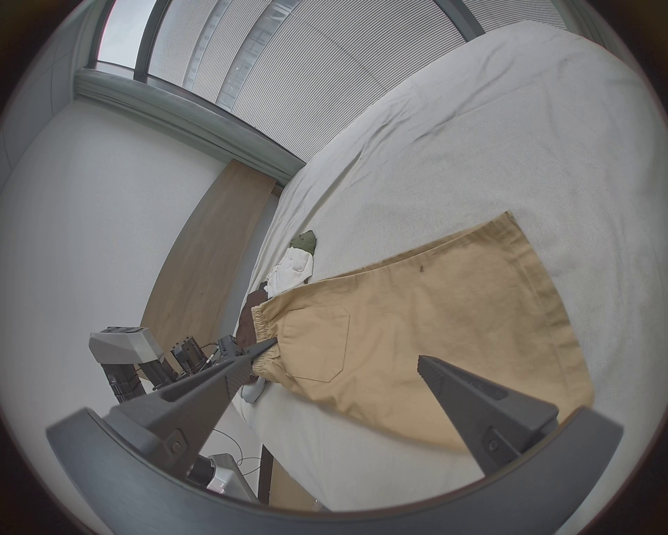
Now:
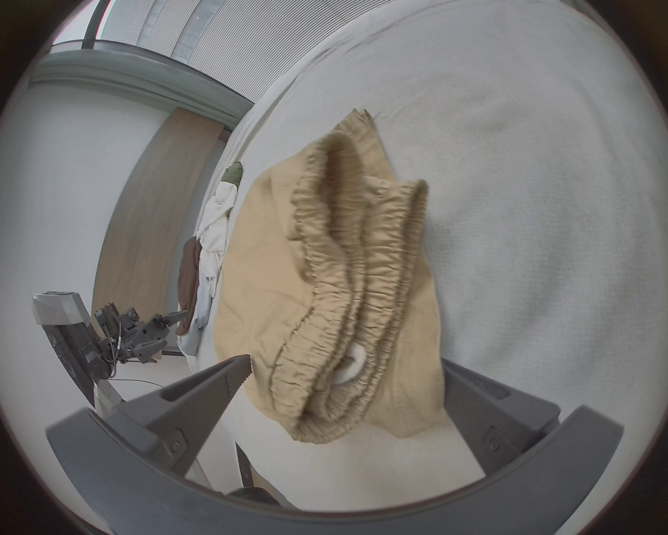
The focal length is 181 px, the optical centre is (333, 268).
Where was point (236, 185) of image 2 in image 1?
[311, 254]
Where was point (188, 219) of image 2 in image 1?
[243, 267]
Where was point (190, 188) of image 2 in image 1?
[246, 238]
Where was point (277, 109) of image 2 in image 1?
[346, 183]
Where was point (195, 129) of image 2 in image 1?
[250, 182]
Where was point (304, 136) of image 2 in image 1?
[395, 232]
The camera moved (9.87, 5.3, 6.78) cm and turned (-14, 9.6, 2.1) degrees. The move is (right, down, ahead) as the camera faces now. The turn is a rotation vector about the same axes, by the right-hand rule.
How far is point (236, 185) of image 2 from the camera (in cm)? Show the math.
Match in image 1: (311, 254)
Lens distortion: too large to triangulate
Depth by eye ≈ 40.6 cm
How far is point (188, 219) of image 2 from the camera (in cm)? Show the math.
Match in image 1: (243, 267)
Lens distortion: too large to triangulate
Depth by eye ≈ 80.8 cm
